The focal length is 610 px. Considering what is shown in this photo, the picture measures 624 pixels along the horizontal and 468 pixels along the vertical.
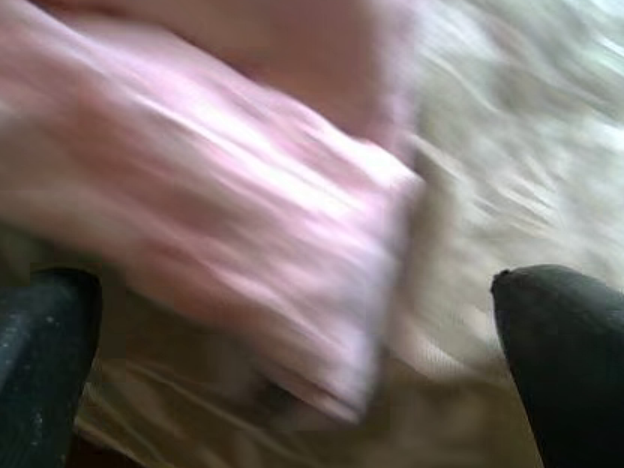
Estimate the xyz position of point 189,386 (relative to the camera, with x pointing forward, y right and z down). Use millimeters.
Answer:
(194, -41, 51)

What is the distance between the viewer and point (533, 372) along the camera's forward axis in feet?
0.300

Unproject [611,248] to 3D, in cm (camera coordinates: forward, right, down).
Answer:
(16.4, 7.9, 0.4)

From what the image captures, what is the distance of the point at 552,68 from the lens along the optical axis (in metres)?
0.177

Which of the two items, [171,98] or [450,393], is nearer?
[171,98]

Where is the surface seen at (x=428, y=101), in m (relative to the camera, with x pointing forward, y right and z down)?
(0.163, 0.030, -0.035)

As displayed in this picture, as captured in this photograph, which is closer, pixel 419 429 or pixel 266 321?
pixel 266 321

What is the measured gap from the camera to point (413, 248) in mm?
157

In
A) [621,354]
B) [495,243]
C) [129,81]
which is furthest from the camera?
[495,243]

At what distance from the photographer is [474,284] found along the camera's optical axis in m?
0.157

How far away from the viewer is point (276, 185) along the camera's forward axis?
9.8cm

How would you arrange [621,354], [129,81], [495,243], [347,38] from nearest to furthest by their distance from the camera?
[621,354] → [129,81] → [347,38] → [495,243]

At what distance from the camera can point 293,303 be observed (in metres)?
0.099

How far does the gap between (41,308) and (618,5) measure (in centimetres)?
19.4

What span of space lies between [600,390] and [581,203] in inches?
4.08

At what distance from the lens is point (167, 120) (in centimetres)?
9.1

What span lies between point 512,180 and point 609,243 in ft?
0.100

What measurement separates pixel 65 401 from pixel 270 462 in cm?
14.4

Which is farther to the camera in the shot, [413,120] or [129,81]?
[413,120]

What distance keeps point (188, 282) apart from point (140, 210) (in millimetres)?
14

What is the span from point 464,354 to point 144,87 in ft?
0.348

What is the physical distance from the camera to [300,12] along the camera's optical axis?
10.7cm

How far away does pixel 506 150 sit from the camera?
167 millimetres
